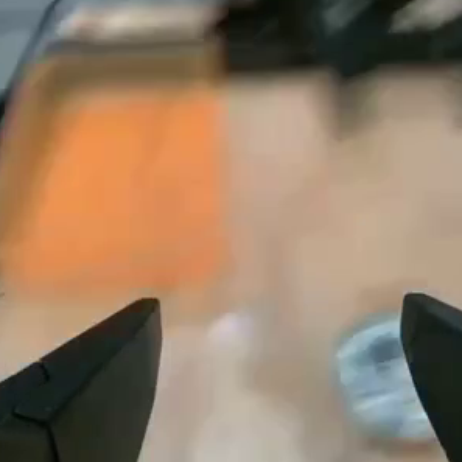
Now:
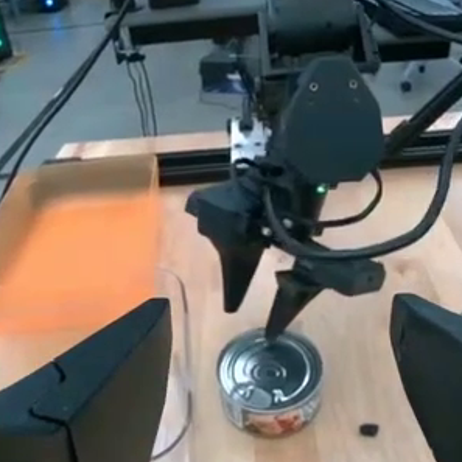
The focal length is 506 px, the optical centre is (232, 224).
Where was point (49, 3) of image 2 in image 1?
out of view
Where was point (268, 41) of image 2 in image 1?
moved
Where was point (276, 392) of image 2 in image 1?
hidden
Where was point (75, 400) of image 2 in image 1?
on the gripper
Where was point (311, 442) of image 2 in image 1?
out of view
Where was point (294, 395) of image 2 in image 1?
hidden
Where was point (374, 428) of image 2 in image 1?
out of view
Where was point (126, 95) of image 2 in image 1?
out of view
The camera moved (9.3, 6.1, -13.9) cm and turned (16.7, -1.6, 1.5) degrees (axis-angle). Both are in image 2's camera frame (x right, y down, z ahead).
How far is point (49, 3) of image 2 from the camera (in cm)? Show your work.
Match in image 1: out of view, so can't triangulate
Depth by eye: about 521.1 cm
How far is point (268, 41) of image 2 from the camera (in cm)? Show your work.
Match in image 1: it moved, so can't triangulate
Depth by eye: about 36.8 cm
